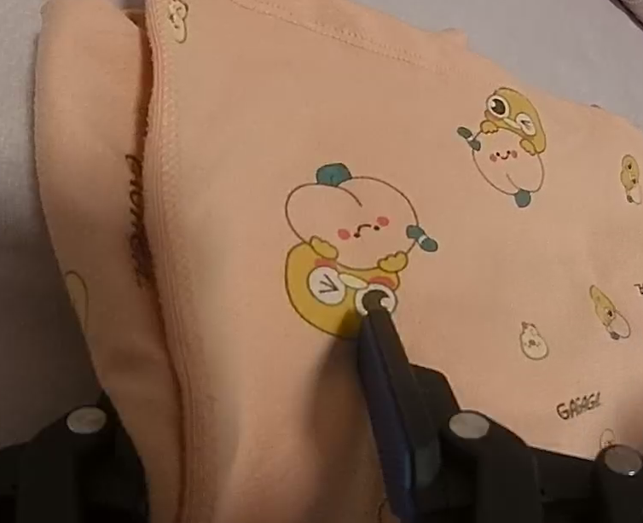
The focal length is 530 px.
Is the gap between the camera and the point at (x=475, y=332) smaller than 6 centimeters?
no
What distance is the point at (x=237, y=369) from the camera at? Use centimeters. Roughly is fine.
Around 10 centimeters.
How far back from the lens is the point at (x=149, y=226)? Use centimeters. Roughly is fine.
Estimated at 10 centimeters.
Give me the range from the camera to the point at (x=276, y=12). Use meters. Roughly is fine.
Its depth is about 0.14 meters.
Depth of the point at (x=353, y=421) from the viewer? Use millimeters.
About 110 millimeters from the camera.
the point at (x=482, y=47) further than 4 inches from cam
yes
